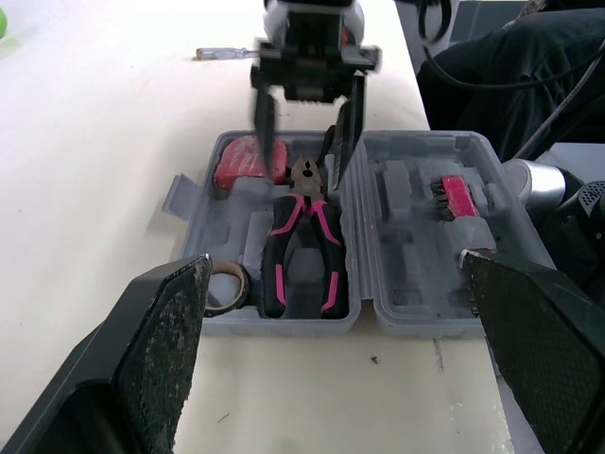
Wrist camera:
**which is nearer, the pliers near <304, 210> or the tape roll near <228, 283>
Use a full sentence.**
In this photo, of the pliers near <304, 210> and the tape roll near <228, 283>, the one closer to the camera is the tape roll.

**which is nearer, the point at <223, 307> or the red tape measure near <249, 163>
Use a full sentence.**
In this photo, of the point at <223, 307> and the red tape measure near <249, 163>, the one closer to the camera is the point at <223, 307>.

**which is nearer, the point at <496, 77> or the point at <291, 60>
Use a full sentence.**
In this photo, of the point at <496, 77> and the point at <291, 60>, the one closer to the camera is the point at <291, 60>.

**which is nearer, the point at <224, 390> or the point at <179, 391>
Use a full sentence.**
In this photo, of the point at <224, 390> and the point at <179, 391>, the one closer to the camera is the point at <179, 391>.

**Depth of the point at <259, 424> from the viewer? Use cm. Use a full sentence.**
The camera is separated from the point at <259, 424> by 19.3 cm.

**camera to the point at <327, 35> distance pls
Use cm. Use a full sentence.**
Measured from the camera, the point at <327, 35> is 20.8 cm away.

